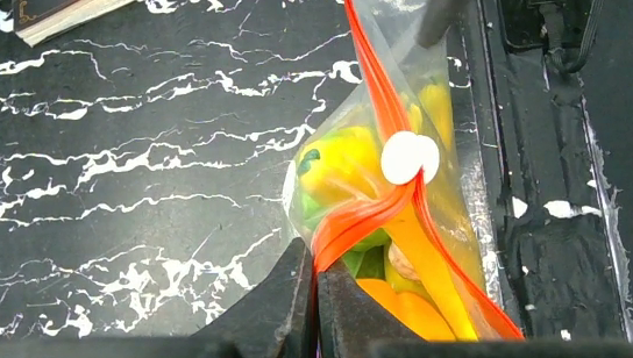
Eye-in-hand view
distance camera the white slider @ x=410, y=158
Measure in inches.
6.1 in from the camera.
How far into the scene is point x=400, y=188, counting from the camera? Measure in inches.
6.1 in from the camera.
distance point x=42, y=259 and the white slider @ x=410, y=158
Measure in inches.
It's about 14.2 in.
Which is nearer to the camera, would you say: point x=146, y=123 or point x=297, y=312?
I'd say point x=297, y=312.
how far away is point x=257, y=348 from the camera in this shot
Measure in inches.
The depth is 2.9 in.
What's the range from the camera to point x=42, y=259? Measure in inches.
That's 15.9 in.
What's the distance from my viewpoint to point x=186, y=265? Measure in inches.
About 15.2 in.
